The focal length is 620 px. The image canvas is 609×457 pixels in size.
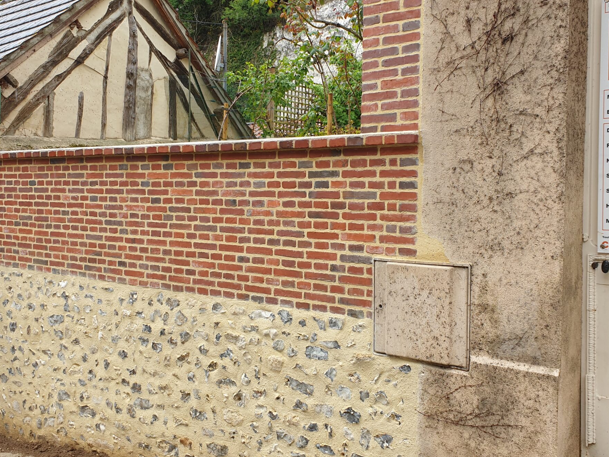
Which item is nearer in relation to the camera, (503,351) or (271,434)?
(503,351)

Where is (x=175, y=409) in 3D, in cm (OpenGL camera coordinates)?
(-98, -137, -471)

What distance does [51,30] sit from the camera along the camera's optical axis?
883cm

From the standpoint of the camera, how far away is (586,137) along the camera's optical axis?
340cm

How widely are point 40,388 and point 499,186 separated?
4.52m

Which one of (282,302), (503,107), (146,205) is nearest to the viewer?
(503,107)

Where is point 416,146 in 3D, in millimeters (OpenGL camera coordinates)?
(643, 475, -3588)

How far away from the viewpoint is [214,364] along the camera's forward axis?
14.7ft

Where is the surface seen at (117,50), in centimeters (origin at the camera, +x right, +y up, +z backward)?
(-302, 287, -981)

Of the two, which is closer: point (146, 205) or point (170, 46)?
point (146, 205)

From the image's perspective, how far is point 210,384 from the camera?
4.50 m

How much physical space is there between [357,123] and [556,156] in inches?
273

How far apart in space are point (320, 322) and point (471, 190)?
1.25 meters

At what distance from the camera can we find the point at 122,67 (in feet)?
32.5

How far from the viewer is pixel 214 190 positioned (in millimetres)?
4425

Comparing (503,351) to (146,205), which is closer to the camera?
(503,351)

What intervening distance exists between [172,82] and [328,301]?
26.2 feet

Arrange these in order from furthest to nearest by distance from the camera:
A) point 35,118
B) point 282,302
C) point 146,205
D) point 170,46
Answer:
point 170,46 > point 35,118 > point 146,205 > point 282,302

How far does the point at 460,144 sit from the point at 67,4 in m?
7.80

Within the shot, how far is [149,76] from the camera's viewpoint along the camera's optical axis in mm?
10427

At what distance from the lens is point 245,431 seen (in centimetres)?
432

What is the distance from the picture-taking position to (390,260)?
12.1 feet

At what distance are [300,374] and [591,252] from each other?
1881 millimetres
